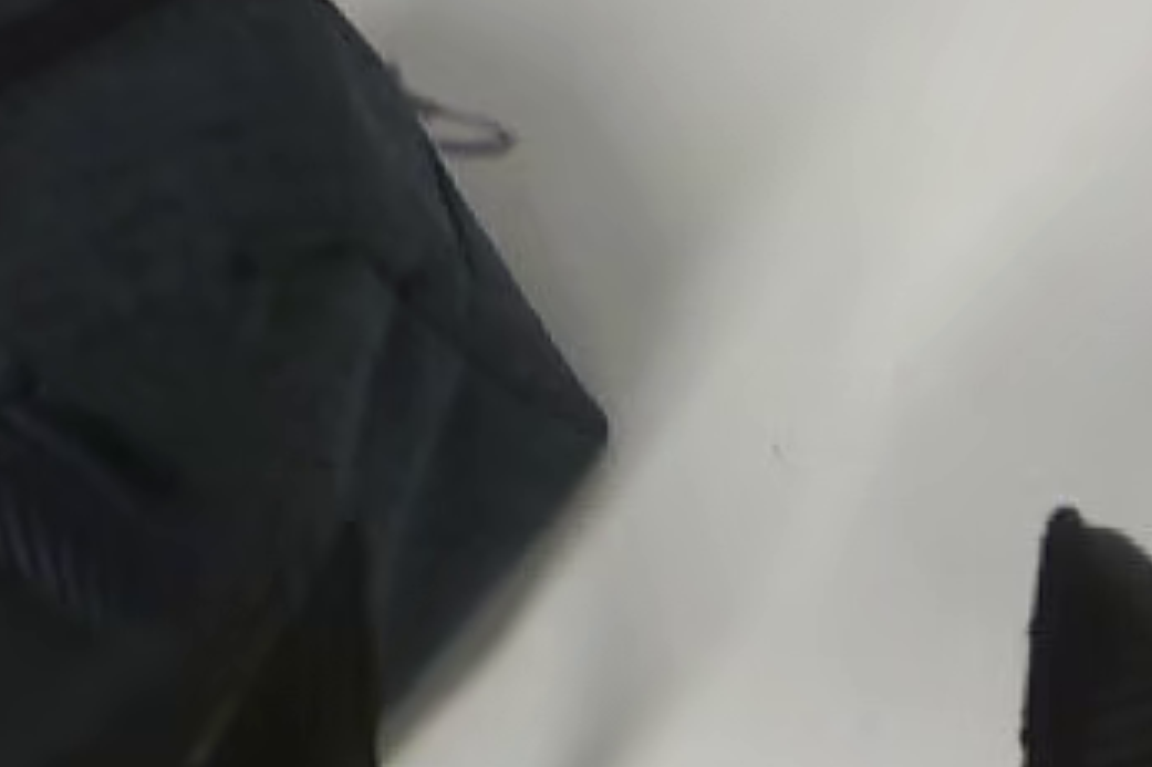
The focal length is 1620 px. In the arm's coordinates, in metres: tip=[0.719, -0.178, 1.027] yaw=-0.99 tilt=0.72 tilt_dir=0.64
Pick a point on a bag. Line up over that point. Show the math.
Bag: at (11, 260)
Where the gripper would land: (734, 736)
Offset right in the picture ≈ -0.090 m
Offset up in the picture ≈ 0.056 m
Picture right, in the arm's axes = (cos(yaw), sin(yaw)) = (cos(-0.99), sin(-0.99)) = (0.549, -0.836)
Picture up, in the arm's axes = (-sin(yaw), cos(yaw)) = (0.836, 0.549)
Move = offset right * picture right + offset up * picture up = -0.090 * (0.549, -0.836) + 0.056 * (0.836, 0.549) = (-0.003, 0.106) m
Goal = tip + move = (0.719, -0.178) + (-0.003, 0.106) = (0.716, -0.072) m
Length of the move = sqrt((-0.003)^2 + 0.106^2) = 0.106 m
Lined up to begin with (within 0.02 m)? 0.106 >= 0.02, so no
